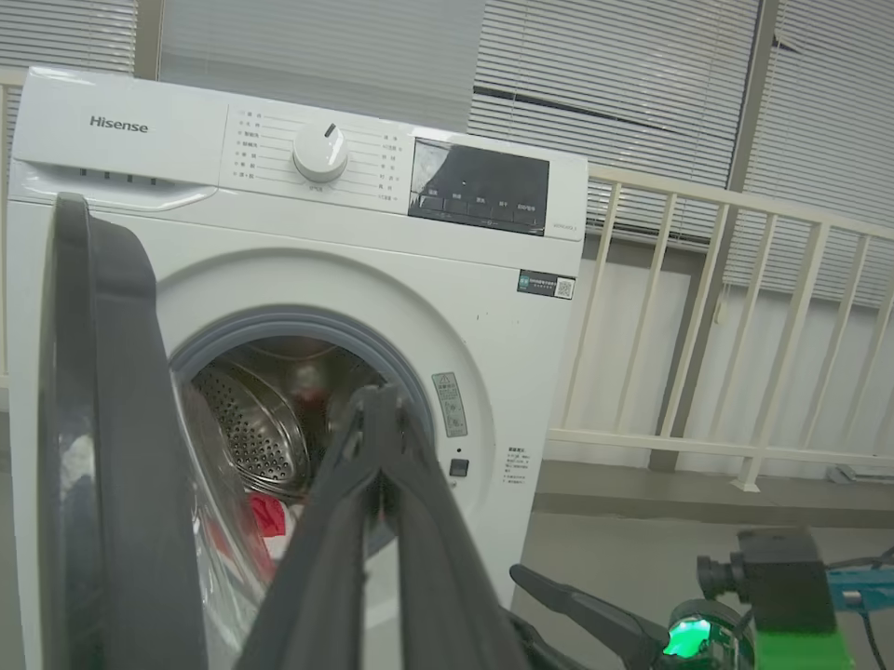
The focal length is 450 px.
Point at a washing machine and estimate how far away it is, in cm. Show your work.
Pixel: (306, 252)
Opposite edges: (8, 367), (554, 398)
Span in the image = sqrt((554 - 8)^2 + (398 - 367)^2) = 547 px
Real span ≈ 58.4 cm
Distance = focal length * real span / span in the image = 450 * 58.4 / 547 = 48.0 cm
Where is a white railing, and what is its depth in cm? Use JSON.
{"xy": [757, 452], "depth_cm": 160.3}
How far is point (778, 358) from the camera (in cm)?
158.0
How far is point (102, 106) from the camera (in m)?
0.428
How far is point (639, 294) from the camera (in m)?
1.644
